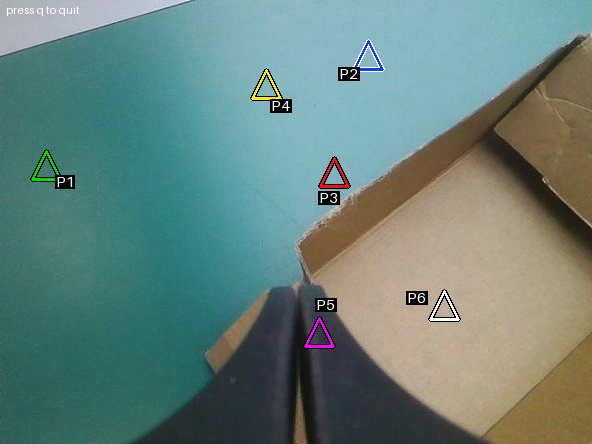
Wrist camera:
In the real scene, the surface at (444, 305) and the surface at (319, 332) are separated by 29.5 cm, point to point.
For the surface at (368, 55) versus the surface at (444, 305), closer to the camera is the surface at (444, 305).
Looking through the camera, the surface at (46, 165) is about 41.8 cm away.
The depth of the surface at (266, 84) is 44.9 cm.
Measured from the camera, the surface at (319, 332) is 9.1 cm away.
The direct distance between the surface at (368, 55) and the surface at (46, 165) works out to 32.0 cm.
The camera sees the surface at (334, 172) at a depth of 41.4 cm.
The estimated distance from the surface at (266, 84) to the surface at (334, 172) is 11.4 cm.
